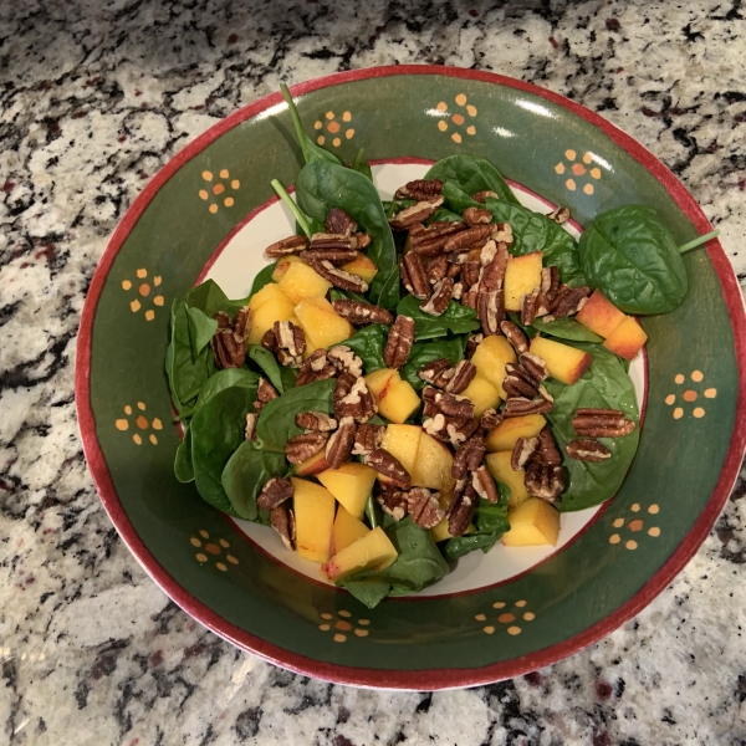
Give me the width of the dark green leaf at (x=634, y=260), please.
About 4.3 cm
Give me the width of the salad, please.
About 18.3 cm
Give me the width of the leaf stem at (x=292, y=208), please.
About 0.3 cm
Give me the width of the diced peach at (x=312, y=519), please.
About 1.3 cm
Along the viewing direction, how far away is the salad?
About 36.9 cm
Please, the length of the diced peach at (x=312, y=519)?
About 2.9 cm
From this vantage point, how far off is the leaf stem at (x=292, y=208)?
About 38.5 cm
